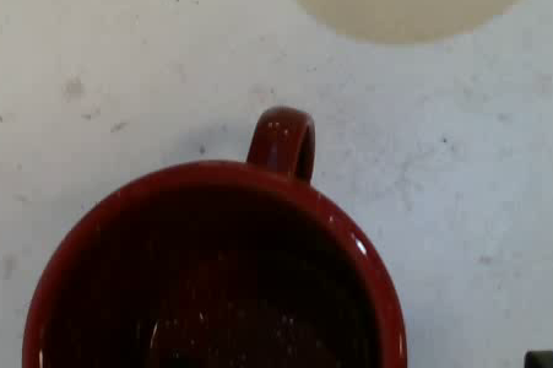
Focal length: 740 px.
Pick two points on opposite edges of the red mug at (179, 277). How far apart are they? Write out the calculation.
Real span ≈ 9.2 cm
Edges: (54, 253), (402, 321)
Span in the image = √((402 - 54)² + (321 - 253)²) = 355 px
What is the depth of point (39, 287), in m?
0.20
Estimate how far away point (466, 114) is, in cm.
26.9
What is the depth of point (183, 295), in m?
0.28
